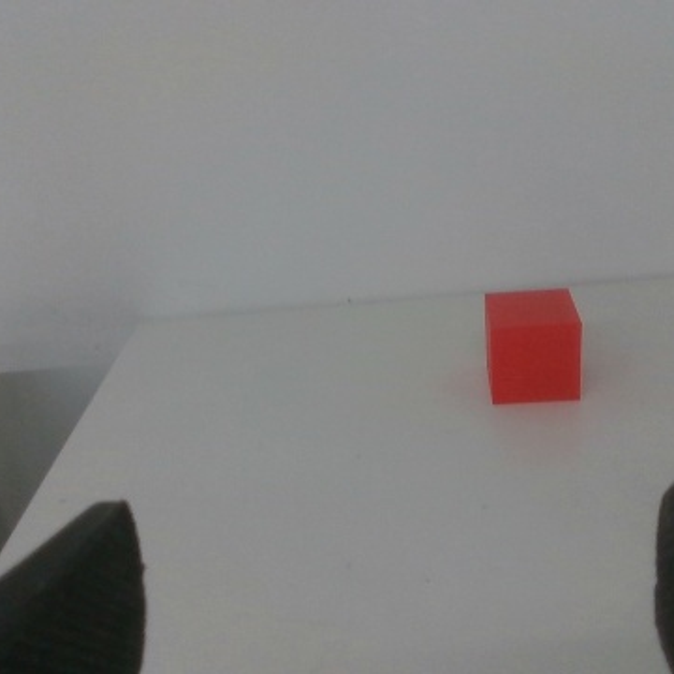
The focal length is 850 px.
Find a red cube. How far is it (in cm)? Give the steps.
Location: (532, 319)
Endpoints: (487, 348), (578, 343)
Apparent size = √((578 - 487)² + (348 - 343)²) = 91 px
Physical size ≈ 5.4 cm
Distance = focal length × physical size / apparent size = 850 × 5.4 / 91 = 50.4 cm
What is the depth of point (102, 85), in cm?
60.8
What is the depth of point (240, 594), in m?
0.387
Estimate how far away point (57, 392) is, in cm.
71.7
